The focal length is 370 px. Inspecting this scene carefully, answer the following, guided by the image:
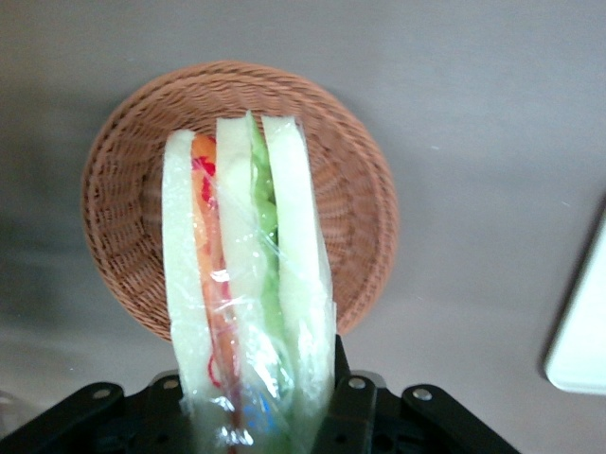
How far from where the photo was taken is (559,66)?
331mm

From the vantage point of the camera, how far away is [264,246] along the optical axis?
110 millimetres

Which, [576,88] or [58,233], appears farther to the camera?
[58,233]

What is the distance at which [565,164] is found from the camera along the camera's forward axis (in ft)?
1.185

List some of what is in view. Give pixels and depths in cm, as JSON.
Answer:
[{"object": "sandwich", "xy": [246, 273], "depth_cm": 10.7}, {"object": "cream-beige tray", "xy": [582, 349], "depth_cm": 43.3}, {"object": "round reddish-brown wicker basket", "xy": [122, 190], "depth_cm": 35.5}]

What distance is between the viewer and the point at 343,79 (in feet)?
1.114

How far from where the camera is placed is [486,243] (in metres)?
0.394

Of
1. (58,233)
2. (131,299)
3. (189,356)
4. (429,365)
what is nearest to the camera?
(189,356)

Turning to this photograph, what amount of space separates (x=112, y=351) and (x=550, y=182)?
0.539 metres

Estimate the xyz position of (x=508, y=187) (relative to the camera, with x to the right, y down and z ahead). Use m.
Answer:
(0.207, -0.045, 0.371)

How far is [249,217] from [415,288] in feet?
1.126

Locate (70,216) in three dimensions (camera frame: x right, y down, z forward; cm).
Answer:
(-25.5, -1.7, 39.6)

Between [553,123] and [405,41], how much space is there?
0.535 ft

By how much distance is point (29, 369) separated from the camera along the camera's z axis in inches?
18.68

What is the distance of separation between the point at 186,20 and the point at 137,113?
9.7 cm

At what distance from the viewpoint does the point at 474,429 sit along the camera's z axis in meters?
0.092

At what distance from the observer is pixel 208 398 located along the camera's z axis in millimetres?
103

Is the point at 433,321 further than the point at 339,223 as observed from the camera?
Yes
